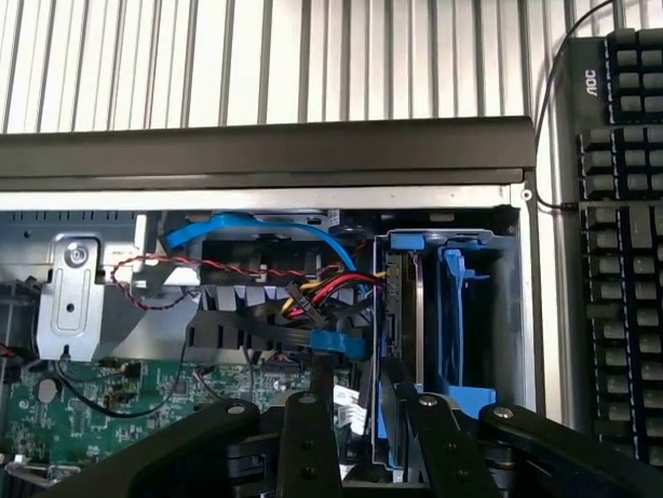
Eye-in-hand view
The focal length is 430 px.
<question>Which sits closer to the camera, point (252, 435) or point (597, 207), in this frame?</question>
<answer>Point (252, 435).</answer>
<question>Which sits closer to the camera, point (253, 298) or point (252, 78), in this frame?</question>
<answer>Point (253, 298).</answer>
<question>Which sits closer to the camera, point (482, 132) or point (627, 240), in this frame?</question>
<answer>Point (482, 132).</answer>
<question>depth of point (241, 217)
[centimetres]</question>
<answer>Its depth is about 22.5cm.</answer>
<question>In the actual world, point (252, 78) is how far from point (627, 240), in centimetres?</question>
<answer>Just about 36.1cm.</answer>
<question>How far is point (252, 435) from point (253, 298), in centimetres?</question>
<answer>I'd say 18.7cm.</answer>
